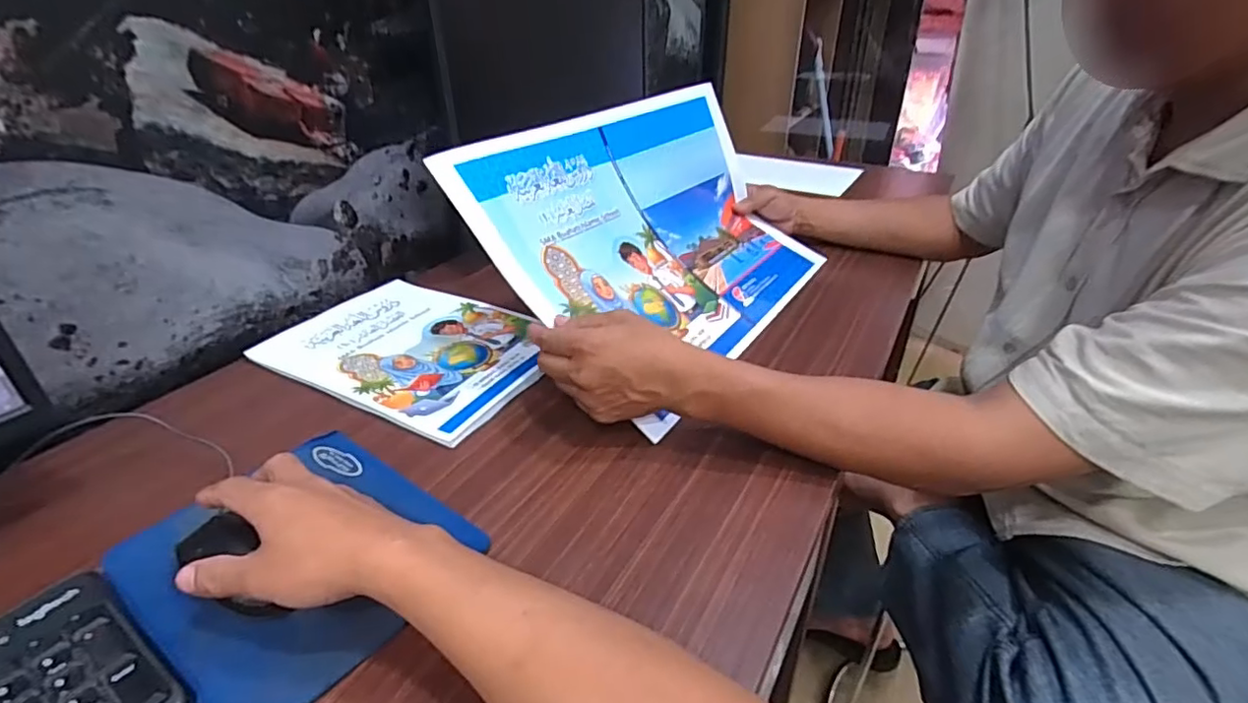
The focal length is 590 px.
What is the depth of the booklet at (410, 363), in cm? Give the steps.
Opposite edges: (245, 352), (539, 376)
Real size ~ 32.0 cm
Size in pixels = sqrt((539 - 245)**2 + (376 - 352)**2) = 295 px
Distance from the camera = focal length * real size / size in pixels = 590 * 32.0 / 295 = 64.0 cm
